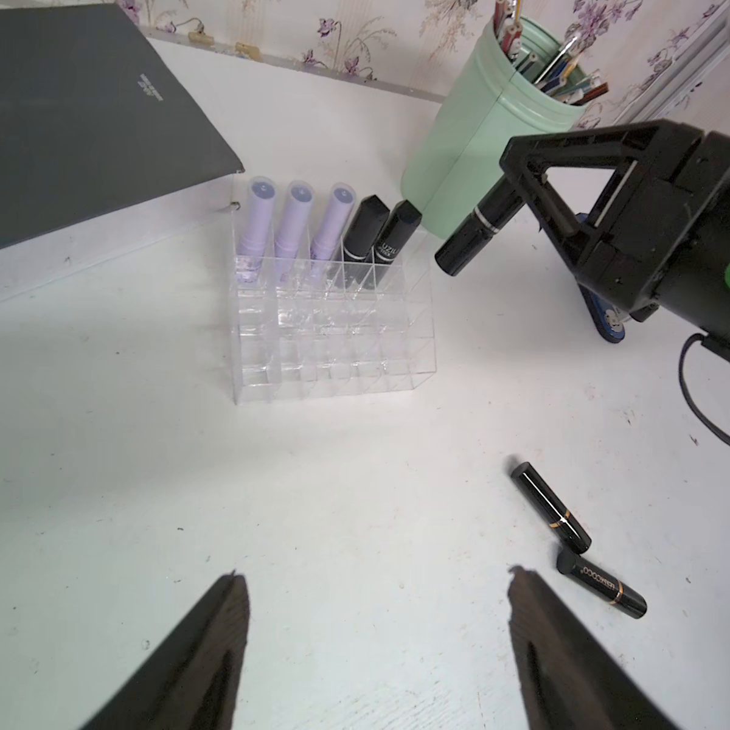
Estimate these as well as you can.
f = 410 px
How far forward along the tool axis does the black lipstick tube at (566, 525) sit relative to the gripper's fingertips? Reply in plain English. Measured along the approach axis, the fingertips are short of the black lipstick tube at (566, 525) by 18.0cm.
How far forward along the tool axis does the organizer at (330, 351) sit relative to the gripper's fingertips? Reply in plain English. Measured along the approach axis, the fingertips are short of the organizer at (330, 351) by 23.3cm.
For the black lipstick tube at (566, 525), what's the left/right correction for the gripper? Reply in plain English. To line the gripper up with the black lipstick tube at (566, 525), it needs to move 15.2cm to the right.
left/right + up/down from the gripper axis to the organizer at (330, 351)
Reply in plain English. The sideways and vertical offset from the gripper's axis to the organizer at (330, 351) is 4.1cm to the left and 5.4cm down.
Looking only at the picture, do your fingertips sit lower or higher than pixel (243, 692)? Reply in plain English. In the picture, the fingertips appear higher than pixel (243, 692).
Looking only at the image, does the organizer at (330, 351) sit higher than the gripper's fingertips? Yes.
